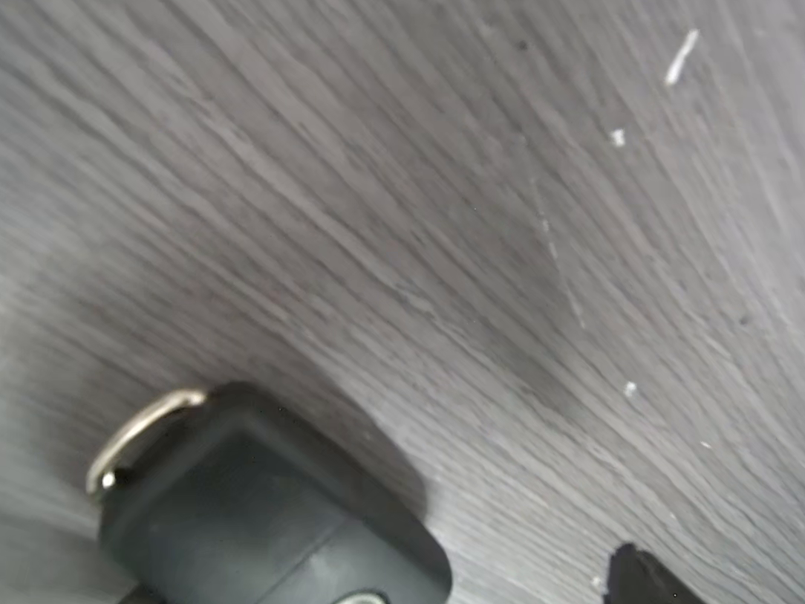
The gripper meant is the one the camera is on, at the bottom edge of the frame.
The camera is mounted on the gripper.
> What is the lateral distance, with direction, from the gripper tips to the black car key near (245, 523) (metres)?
Measured left/right from the fingertips, the black car key near (245, 523) sits 0.02 metres to the left.
